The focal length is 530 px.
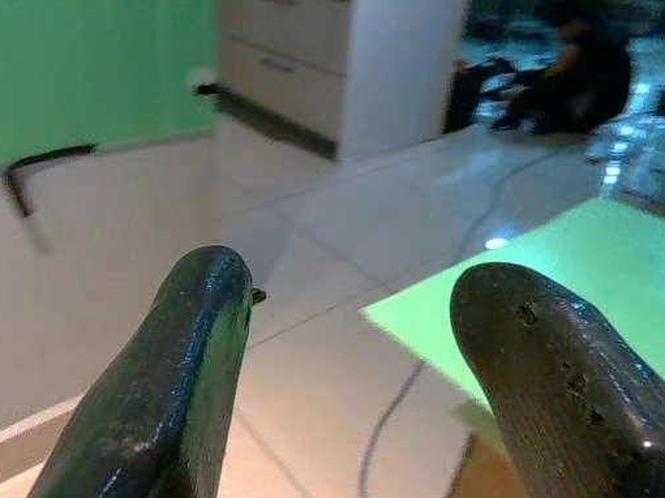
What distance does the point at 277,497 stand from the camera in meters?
0.89

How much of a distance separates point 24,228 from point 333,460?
0.64 meters

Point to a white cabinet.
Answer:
(329, 30)

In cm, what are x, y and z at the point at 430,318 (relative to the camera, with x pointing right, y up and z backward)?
(8.8, -6.2, -47.6)

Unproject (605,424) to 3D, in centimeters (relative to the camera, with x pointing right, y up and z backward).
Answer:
(3.2, -2.1, -6.3)

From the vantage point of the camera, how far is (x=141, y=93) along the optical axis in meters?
0.75

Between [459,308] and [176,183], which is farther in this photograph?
[176,183]

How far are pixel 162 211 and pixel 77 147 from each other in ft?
0.58

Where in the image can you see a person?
(569, 64)

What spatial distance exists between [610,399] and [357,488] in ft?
3.07

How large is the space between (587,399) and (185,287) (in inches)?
2.29

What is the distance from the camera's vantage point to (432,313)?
48.3 centimetres

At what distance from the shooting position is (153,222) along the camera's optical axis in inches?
33.93

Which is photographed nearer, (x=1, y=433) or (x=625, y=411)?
(x=625, y=411)

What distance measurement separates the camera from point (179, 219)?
2.921 ft

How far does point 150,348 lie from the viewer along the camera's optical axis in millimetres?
67

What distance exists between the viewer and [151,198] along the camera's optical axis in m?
0.84

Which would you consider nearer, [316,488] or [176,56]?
[176,56]

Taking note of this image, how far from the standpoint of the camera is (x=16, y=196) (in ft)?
2.30
